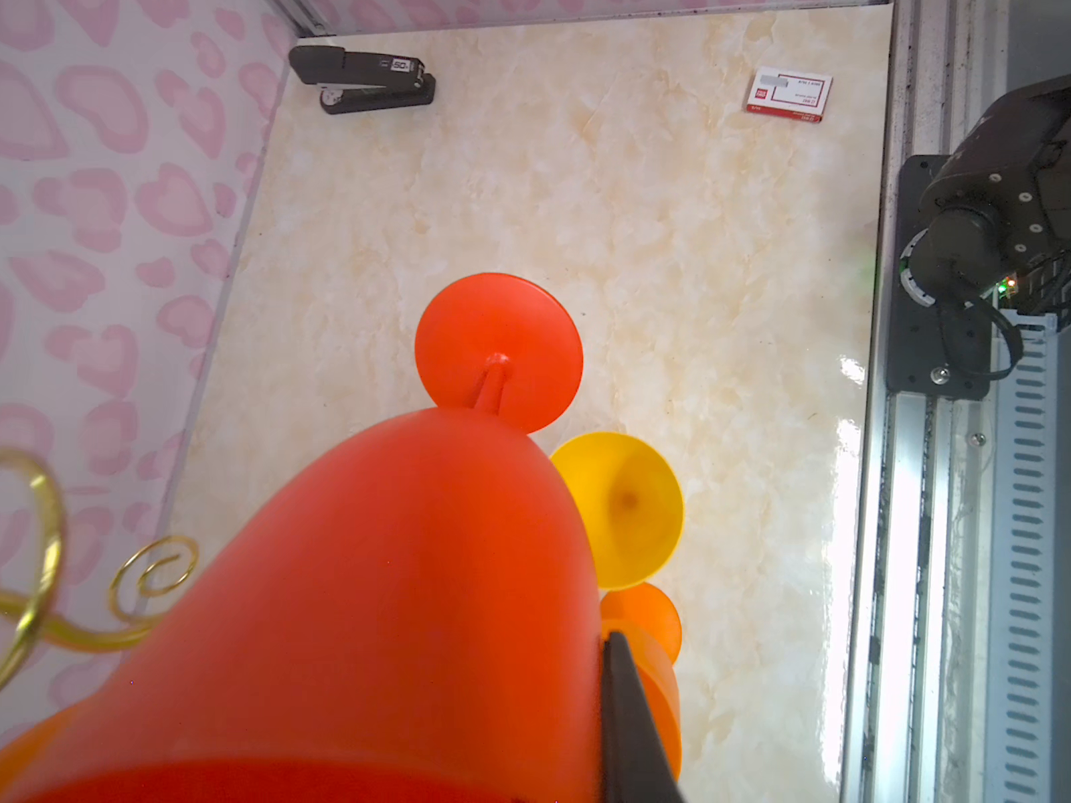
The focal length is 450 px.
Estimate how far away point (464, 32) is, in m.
0.535
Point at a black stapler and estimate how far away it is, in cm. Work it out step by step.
Pixel: (365, 81)
Opposite edges: (299, 77), (435, 88)
Apparent size = sqrt((435 - 299)^2 + (88 - 77)^2) = 136 px
Actual size ≈ 15.0 cm
Distance from the camera = focal length * actual size / apparent size = 450 * 15.0 / 136 = 49.6 cm
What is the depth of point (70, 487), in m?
0.456
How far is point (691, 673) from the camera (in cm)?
37.4
